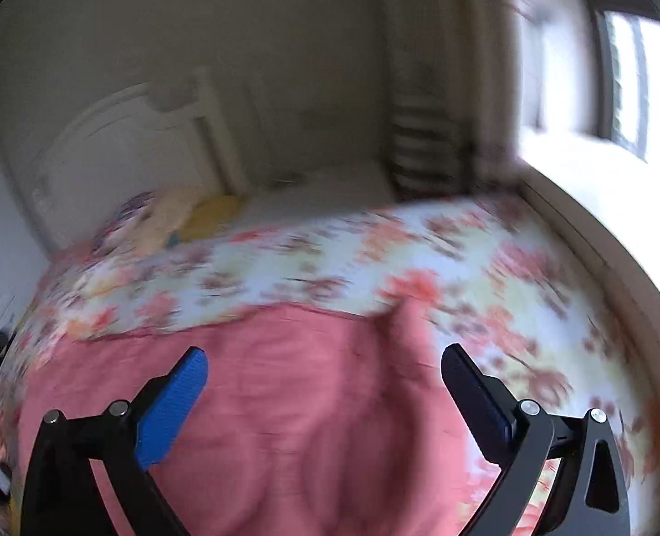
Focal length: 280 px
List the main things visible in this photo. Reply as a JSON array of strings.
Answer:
["bed", "floral bedding", "pink cloth", "white headboard", "pillows", "curtain", "window", "window sill", "gripper fingers"]
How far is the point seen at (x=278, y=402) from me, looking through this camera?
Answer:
209 millimeters.
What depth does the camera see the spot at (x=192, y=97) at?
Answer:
849 millimeters.
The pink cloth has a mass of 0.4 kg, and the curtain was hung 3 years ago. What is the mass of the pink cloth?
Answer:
The pink cloth has a mass of 0.4 kg.
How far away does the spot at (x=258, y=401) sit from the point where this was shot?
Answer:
213 millimeters.
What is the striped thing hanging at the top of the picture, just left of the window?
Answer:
A curtain
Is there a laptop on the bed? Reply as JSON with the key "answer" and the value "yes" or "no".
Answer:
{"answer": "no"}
